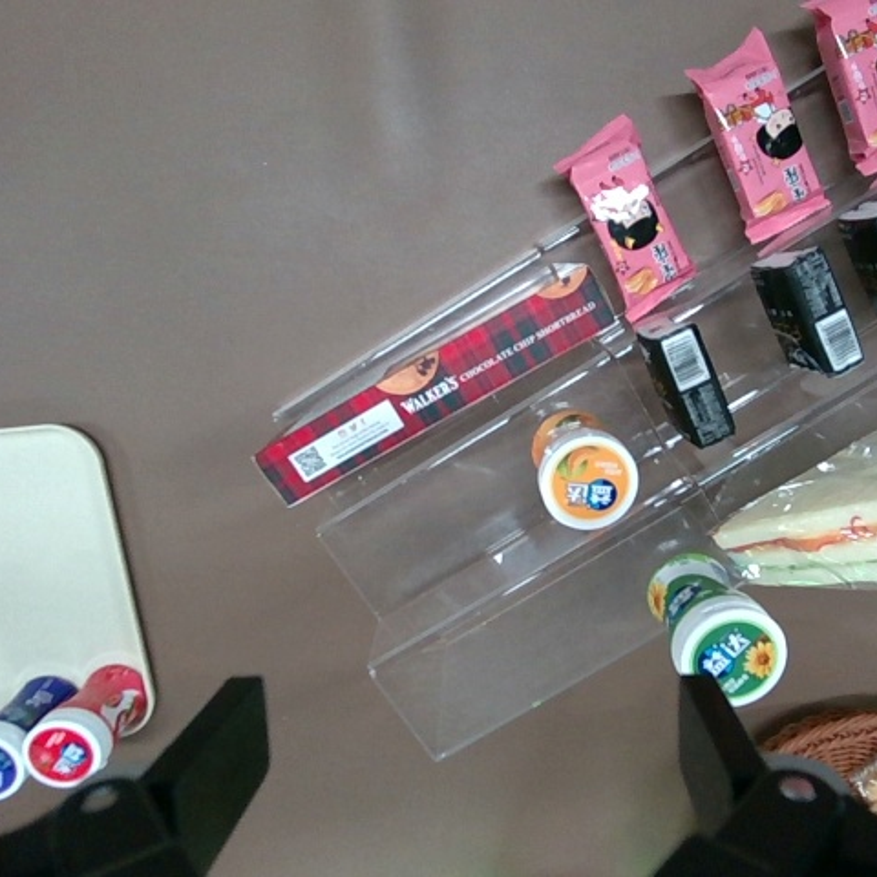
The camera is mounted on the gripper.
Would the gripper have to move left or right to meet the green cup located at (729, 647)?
right

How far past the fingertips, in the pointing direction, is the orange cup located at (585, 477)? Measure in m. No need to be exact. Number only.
0.24

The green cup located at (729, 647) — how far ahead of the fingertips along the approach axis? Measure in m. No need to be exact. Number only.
0.19

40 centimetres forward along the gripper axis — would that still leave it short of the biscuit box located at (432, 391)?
No

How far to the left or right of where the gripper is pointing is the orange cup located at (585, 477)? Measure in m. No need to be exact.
0.04 to the right

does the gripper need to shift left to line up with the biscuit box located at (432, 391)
Yes

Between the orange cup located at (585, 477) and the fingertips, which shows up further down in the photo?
The fingertips

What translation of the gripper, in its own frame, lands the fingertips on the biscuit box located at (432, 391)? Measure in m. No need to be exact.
0.05 to the left, then 0.05 up, then 0.29 forward

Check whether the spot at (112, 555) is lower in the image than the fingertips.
No

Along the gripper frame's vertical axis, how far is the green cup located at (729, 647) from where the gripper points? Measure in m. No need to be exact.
0.07 down

